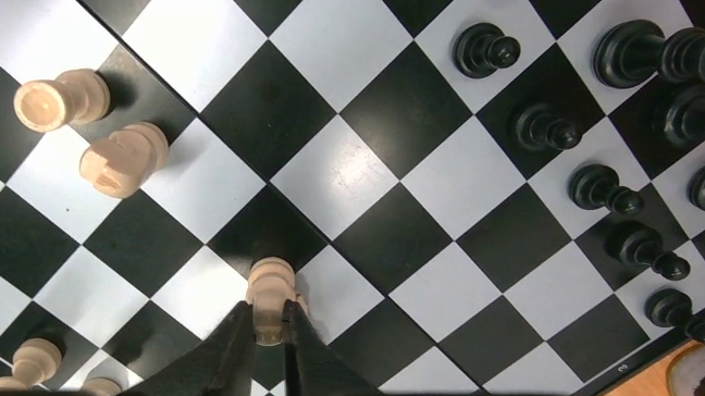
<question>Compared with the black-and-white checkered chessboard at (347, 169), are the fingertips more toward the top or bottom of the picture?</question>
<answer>bottom</answer>
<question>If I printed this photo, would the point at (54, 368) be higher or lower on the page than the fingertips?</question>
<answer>lower</answer>
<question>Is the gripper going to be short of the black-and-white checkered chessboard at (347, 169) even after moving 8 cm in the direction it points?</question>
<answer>no</answer>
